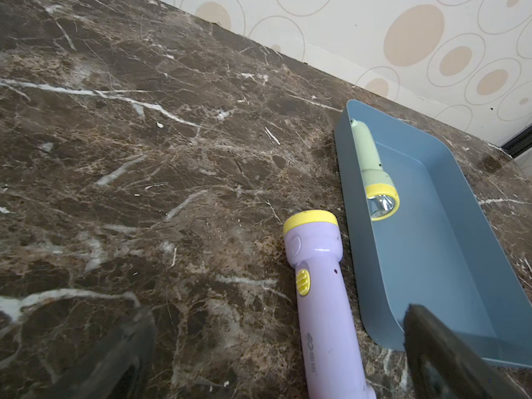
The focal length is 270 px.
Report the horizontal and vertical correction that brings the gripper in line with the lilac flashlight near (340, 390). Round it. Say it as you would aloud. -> one inch to the right / four inches down
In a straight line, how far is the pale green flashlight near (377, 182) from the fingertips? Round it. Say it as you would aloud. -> eight inches
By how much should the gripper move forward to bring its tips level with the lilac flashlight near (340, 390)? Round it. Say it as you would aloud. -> one inch
